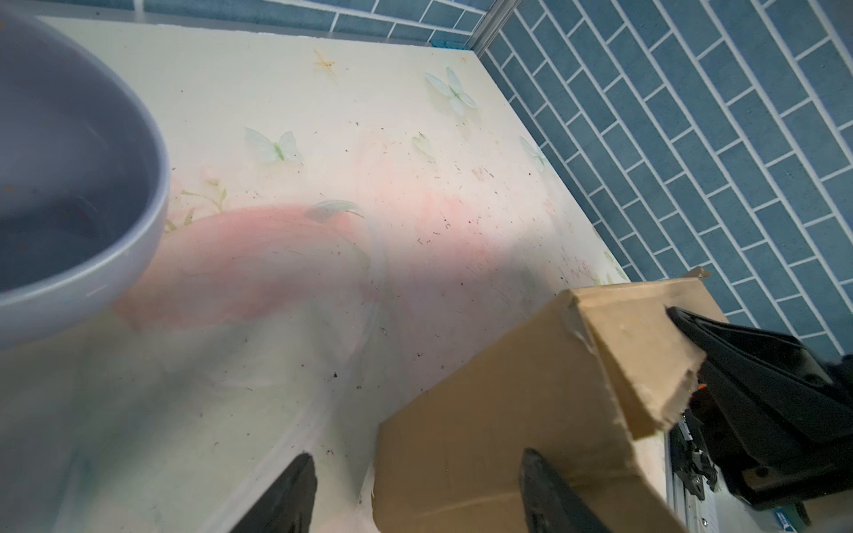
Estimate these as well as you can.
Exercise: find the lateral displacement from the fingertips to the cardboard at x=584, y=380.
Right: 57 mm.
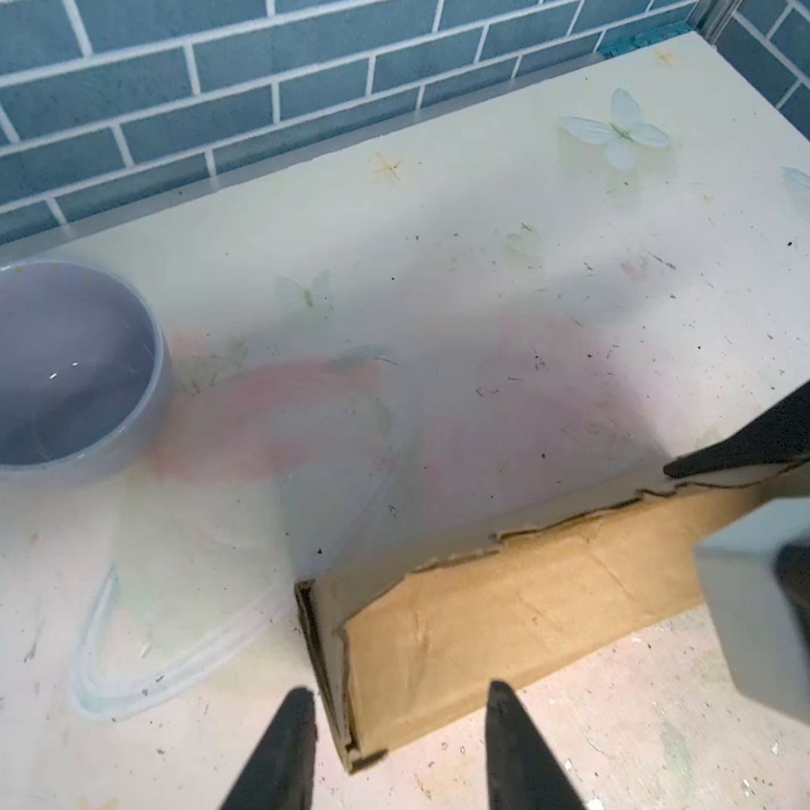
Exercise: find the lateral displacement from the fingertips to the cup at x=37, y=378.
Left: 224 mm.
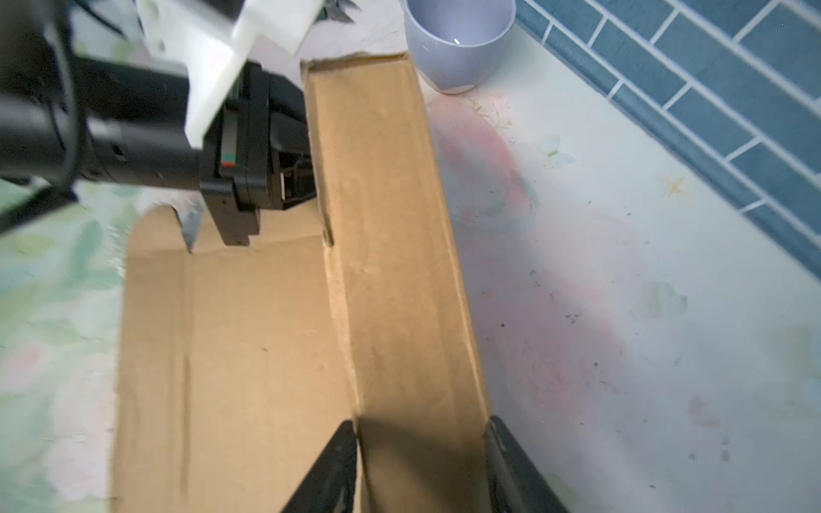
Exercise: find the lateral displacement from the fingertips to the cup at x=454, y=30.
Right: 53 mm.
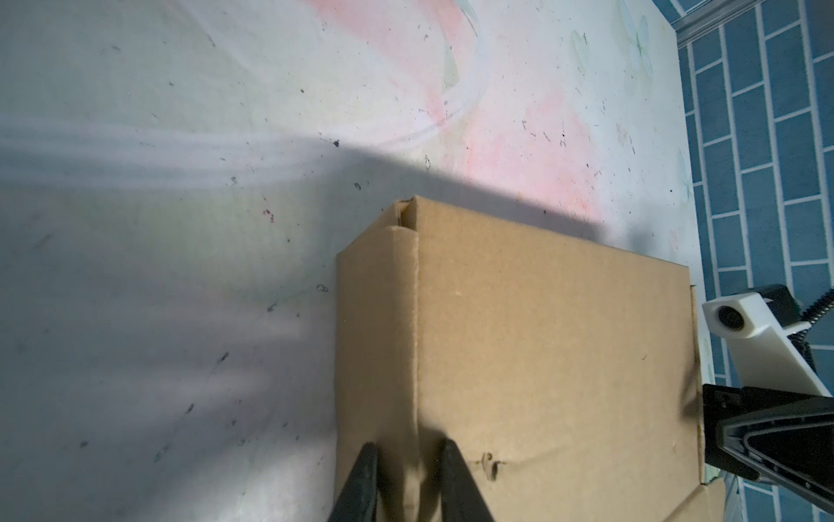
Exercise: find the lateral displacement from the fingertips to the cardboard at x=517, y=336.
Right: 43 mm.
